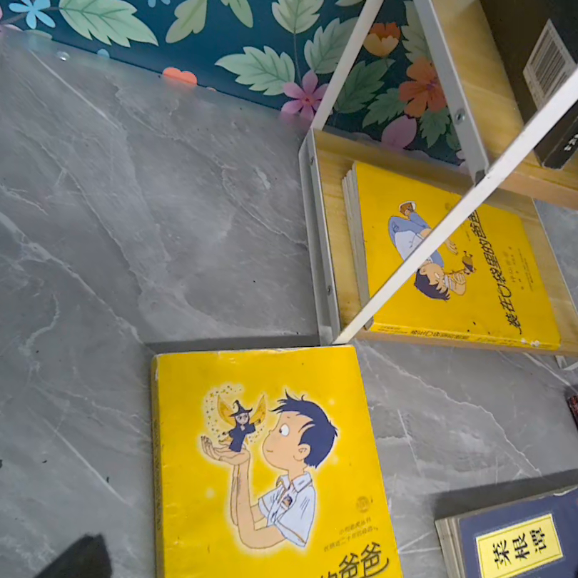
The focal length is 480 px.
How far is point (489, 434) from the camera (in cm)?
42.4
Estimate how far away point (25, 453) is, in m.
0.266
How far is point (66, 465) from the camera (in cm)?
27.4
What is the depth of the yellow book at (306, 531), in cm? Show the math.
Physical span ≈ 14.6 cm
Edges: (157, 537), (391, 528)
Apparent span = √((391 − 157)² + (537 − 528)²) = 234 px
Depth = focal length × physical span ÷ apparent span = 480 × 14.6 ÷ 234 = 29.9 cm
